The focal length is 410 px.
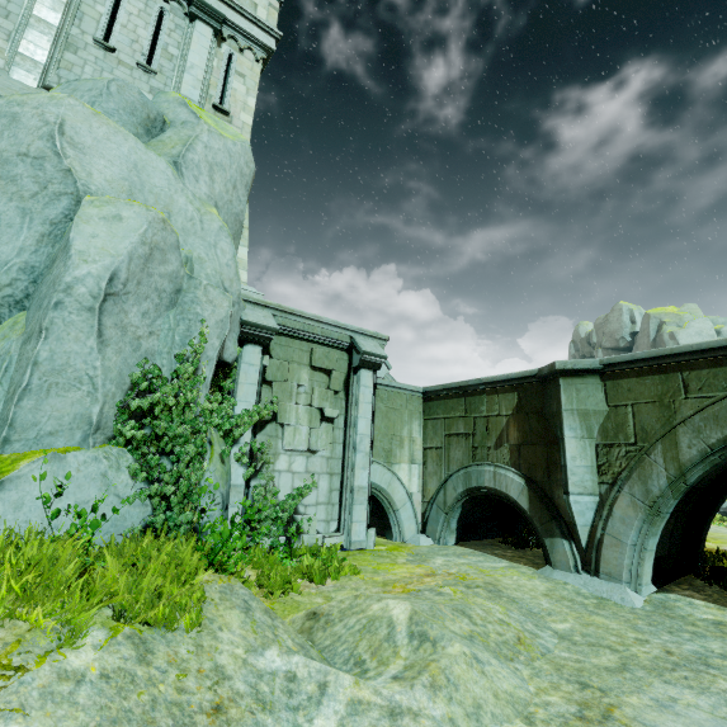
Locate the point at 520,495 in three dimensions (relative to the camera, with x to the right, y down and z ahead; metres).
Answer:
(4.02, 3.35, 10.40)

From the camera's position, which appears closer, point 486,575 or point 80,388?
point 80,388

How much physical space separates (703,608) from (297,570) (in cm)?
782

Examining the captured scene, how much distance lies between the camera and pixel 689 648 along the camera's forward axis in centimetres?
601

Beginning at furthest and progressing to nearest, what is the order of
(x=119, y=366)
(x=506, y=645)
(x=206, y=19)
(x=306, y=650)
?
(x=206, y=19)
(x=119, y=366)
(x=506, y=645)
(x=306, y=650)

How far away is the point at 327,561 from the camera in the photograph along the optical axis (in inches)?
361

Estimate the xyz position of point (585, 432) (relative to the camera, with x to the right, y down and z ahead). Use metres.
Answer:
(5.14, 1.57, 9.35)

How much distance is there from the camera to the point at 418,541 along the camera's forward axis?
481 inches

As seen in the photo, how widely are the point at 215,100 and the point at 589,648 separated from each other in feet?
48.7

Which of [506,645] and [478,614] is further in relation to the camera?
[478,614]

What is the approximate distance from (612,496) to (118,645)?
9.06 m

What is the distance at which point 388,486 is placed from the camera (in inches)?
488

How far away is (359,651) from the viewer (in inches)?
197

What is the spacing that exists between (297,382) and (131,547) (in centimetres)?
669

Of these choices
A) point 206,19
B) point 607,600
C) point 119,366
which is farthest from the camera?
point 206,19

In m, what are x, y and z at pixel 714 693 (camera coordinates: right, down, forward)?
(4.09, 3.82, 4.79)

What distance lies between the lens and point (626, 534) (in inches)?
330

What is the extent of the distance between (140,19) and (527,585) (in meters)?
16.7

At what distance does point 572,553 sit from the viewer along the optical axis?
9205 mm

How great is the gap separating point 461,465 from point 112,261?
33.4ft

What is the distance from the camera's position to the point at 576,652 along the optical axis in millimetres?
5704

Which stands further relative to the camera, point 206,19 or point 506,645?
point 206,19

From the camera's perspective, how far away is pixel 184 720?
3.18m
